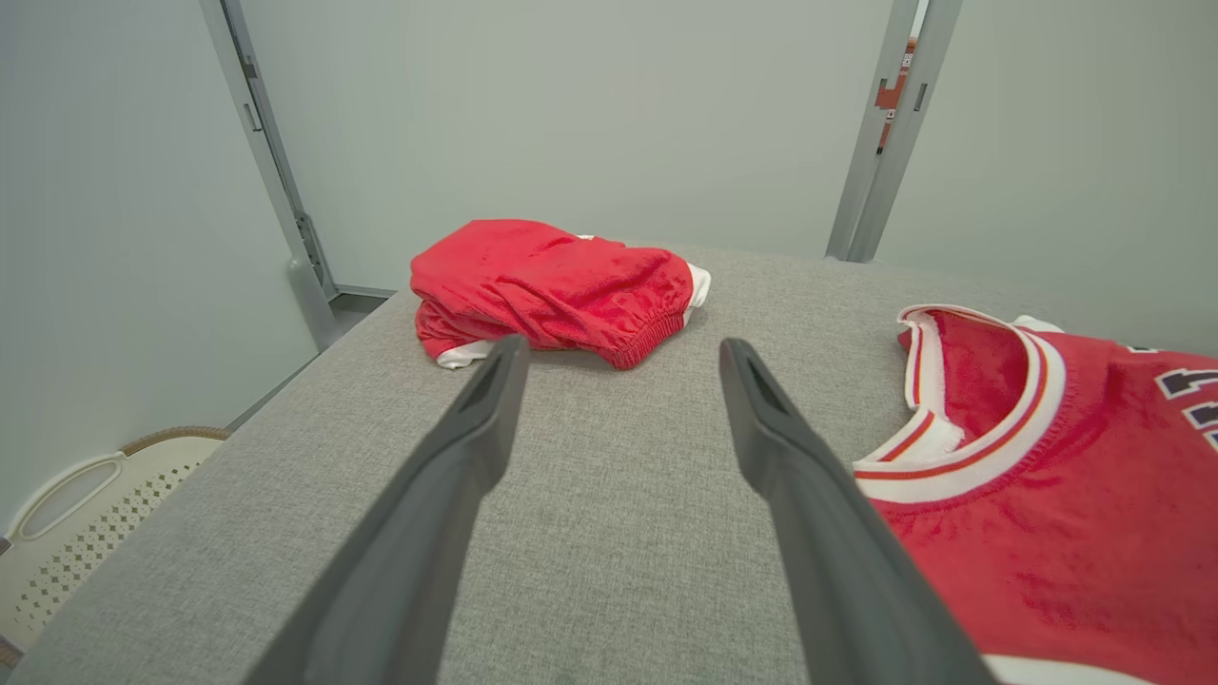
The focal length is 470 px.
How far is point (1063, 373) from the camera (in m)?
0.213
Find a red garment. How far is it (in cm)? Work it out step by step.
Pixel: (509, 279)
Edge pixels: (410, 285), (689, 301)
Apparent size = sqrt((689 - 410)**2 + (301 - 285)**2) = 279 px
True size ~ 18.1 cm
Distance from the camera = focal length * true size / apparent size = 470 * 18.1 / 279 = 30.5 cm
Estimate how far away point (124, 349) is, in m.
0.488
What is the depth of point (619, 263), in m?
0.315
